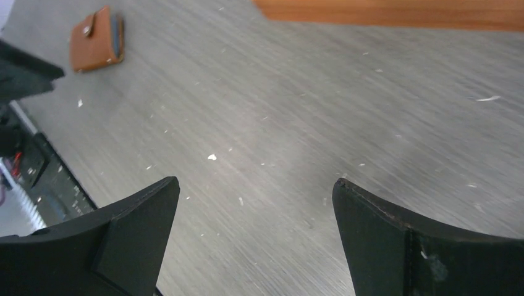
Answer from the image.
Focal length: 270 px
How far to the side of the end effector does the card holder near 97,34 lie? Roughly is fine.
left 24 cm
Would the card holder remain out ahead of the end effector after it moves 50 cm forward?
no
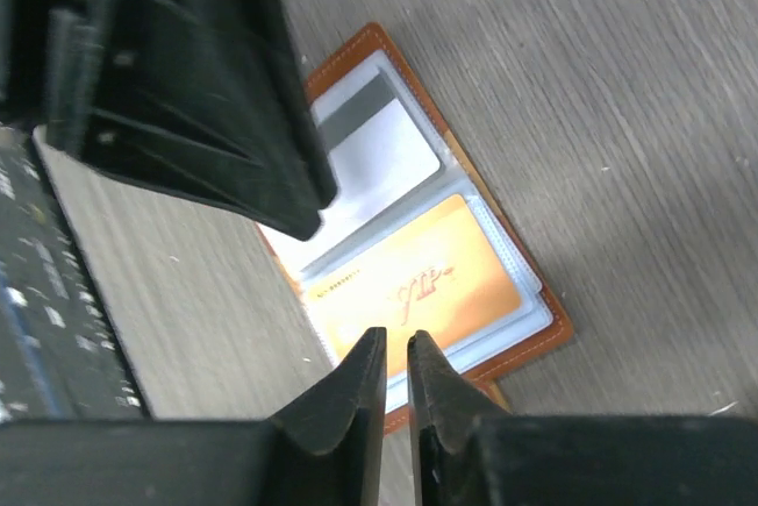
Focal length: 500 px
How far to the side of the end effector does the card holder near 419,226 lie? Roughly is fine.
right 1 cm
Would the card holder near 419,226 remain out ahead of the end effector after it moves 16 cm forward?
no
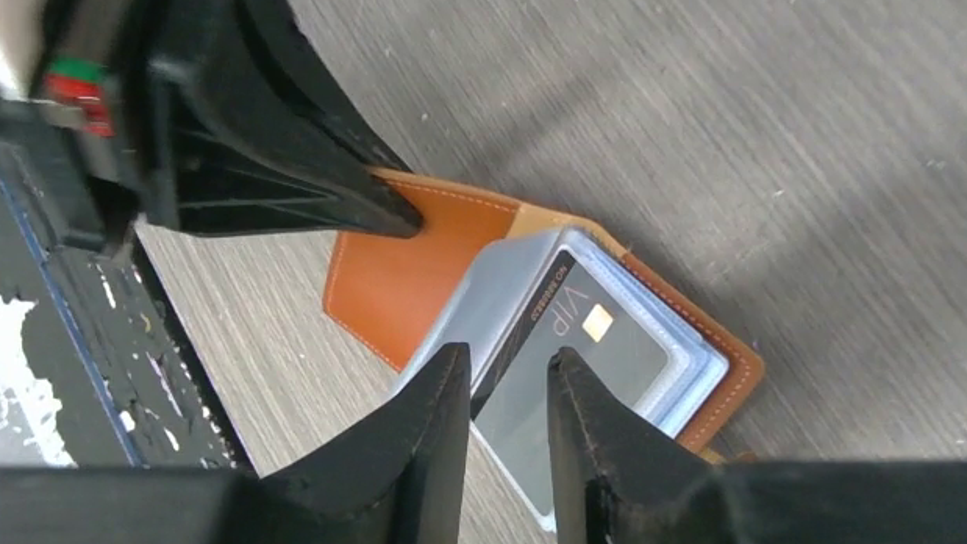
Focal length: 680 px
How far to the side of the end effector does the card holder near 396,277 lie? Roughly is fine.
left 4 cm
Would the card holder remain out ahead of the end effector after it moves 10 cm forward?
no
